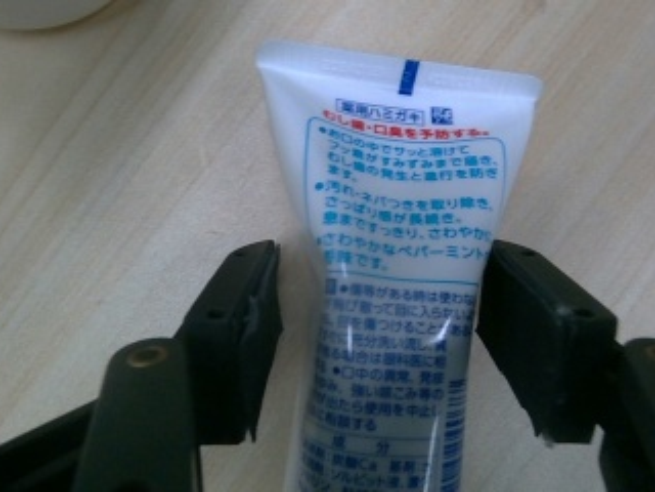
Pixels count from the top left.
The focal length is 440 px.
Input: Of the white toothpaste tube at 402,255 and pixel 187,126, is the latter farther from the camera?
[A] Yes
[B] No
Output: A
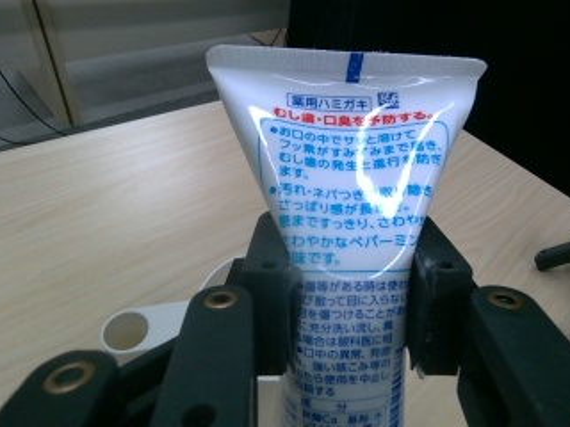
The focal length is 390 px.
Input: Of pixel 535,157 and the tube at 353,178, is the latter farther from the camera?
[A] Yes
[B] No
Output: B
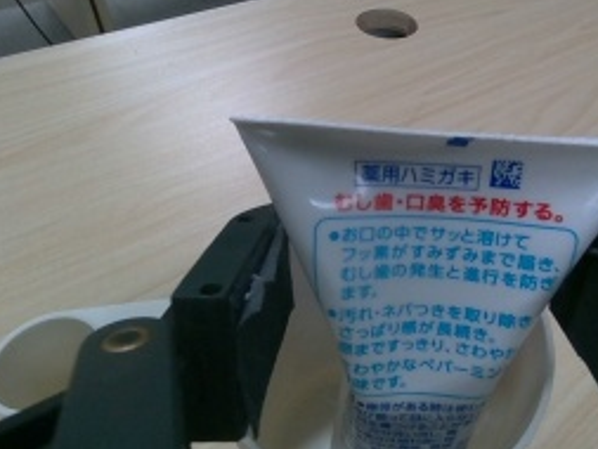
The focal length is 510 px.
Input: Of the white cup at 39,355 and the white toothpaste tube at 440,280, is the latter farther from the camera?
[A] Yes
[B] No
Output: B
